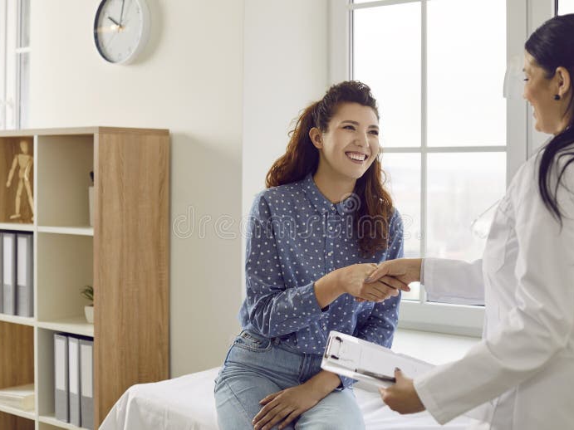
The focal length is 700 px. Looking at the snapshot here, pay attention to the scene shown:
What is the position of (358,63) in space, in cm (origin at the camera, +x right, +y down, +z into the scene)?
(27, -57, 265)

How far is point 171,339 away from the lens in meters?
2.66

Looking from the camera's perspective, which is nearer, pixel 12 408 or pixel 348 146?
pixel 348 146

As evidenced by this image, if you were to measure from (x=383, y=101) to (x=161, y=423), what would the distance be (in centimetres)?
137

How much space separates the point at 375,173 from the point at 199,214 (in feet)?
2.59

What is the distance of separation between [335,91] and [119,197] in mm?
935

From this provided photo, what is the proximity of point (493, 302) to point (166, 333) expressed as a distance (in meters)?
1.64

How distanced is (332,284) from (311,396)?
11.8 inches

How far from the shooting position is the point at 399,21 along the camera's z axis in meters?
2.54

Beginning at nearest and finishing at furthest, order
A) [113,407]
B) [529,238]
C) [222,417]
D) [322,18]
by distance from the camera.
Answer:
[529,238] → [222,417] → [113,407] → [322,18]

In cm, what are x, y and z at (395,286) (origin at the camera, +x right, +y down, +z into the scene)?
(25, 17, 163)

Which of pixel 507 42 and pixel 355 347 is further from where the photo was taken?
pixel 507 42

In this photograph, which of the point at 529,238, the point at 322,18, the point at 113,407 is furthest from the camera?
the point at 322,18

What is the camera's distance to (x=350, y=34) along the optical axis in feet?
8.74

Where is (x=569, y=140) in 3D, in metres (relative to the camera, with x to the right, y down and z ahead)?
(0.46, -0.12, 1.13)

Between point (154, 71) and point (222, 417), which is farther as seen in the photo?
point (154, 71)

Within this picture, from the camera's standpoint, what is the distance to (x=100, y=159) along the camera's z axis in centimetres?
241

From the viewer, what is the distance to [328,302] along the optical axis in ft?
5.61

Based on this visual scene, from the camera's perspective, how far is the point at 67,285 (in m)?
2.76

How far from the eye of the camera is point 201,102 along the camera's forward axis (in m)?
2.53

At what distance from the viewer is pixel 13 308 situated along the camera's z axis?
2.80 m

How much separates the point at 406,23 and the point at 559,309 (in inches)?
66.0

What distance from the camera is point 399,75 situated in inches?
100
